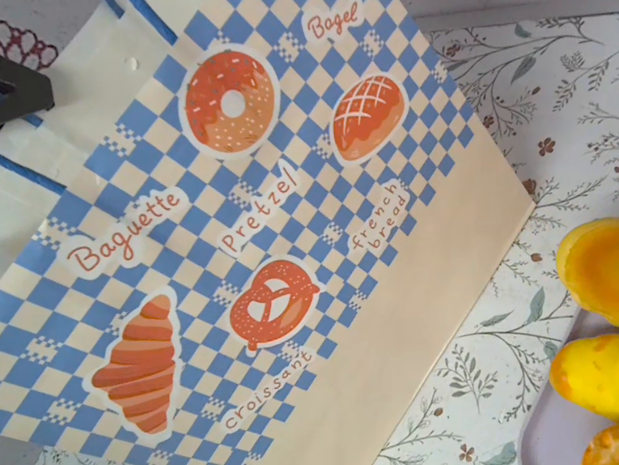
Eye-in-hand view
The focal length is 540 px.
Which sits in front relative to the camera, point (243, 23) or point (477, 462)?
Point (243, 23).

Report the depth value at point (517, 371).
0.379 m.

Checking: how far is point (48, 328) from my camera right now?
0.277 m.

